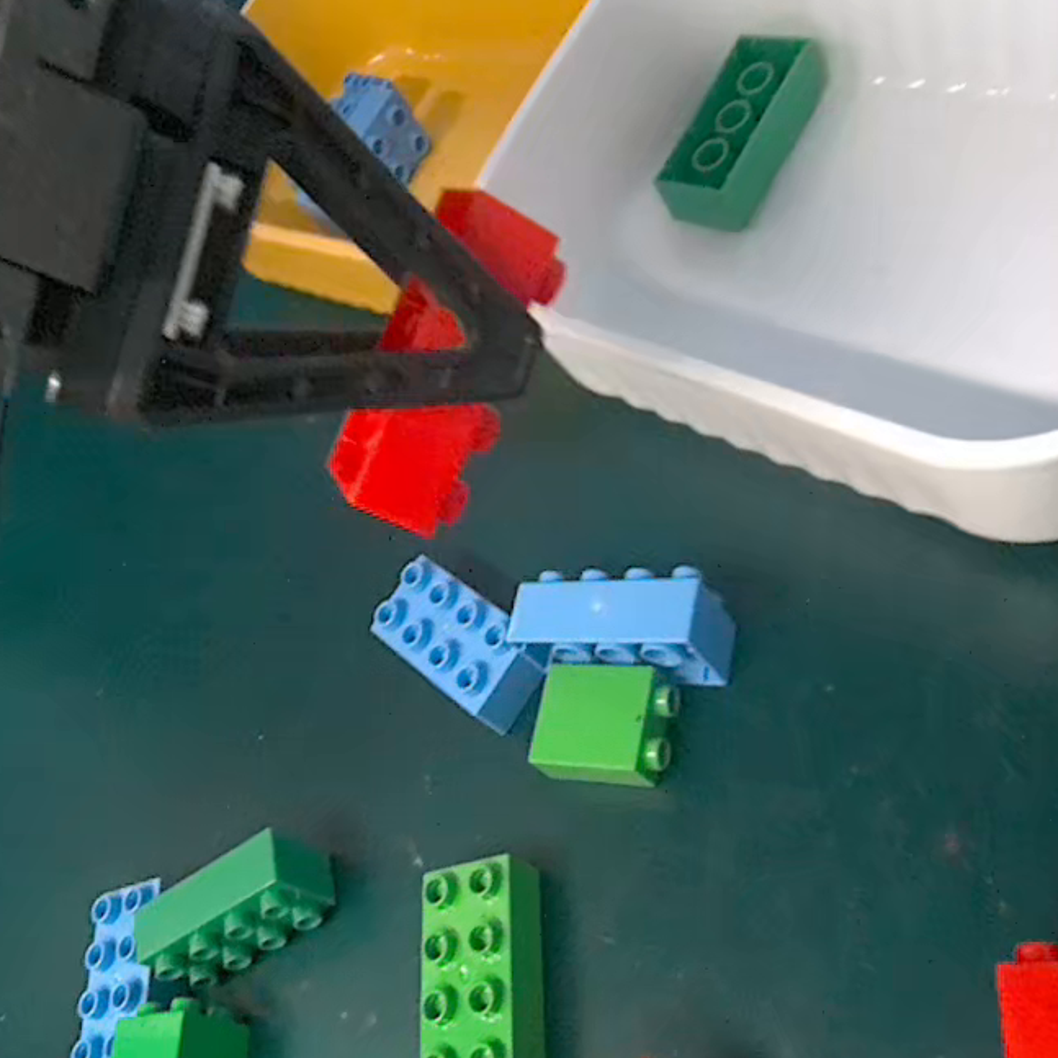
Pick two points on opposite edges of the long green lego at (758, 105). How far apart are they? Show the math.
Actual size ~ 7.5 cm
Edge pixels: (691, 222), (798, 38)
Size in pixels = sqrt((798 - 691)**2 + (222 - 38)**2) = 213 px
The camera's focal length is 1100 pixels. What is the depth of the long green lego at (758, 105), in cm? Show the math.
Distance from the camera = focal length * actual size / size in pixels = 1100 * 7.5 / 213 = 38.7 cm
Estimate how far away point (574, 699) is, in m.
0.344
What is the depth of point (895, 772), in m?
0.299
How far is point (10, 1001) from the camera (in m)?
0.450
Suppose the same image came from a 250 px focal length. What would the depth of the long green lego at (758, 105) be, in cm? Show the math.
Distance from the camera = focal length * actual size / size in pixels = 250 * 7.5 / 213 = 8.8 cm
